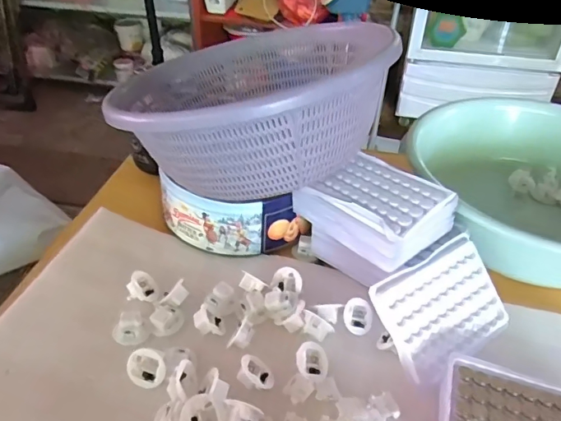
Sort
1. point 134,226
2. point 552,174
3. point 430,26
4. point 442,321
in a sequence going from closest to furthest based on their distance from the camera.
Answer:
point 442,321
point 134,226
point 552,174
point 430,26

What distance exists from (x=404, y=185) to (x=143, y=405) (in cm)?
30.0

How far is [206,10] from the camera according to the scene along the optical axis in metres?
1.94

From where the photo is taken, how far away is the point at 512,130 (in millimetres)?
586

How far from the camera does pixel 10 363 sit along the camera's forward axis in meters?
0.37

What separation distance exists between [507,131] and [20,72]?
2159 millimetres

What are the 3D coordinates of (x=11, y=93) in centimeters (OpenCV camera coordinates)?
(-116.4, -50.6, 204.2)

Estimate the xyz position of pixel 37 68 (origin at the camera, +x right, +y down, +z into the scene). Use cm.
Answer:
(-111.4, -65.0, 216.7)

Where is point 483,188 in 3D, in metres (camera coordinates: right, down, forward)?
(0.278, -0.030, 0.647)

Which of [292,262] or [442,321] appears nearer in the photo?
[442,321]

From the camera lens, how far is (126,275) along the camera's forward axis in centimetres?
46.1

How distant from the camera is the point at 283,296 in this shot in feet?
1.45

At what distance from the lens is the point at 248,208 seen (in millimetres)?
472

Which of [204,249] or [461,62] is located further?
[461,62]

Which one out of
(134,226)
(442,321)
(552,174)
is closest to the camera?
(442,321)

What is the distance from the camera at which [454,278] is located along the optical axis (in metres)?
0.43

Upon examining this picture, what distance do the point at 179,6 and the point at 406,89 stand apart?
107.3 cm

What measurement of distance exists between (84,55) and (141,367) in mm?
2127

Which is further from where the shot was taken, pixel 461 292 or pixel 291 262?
pixel 291 262

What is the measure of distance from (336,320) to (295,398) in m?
0.09

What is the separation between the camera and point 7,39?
6.408 ft

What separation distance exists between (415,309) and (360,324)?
0.06 m

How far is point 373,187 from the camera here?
0.46 metres
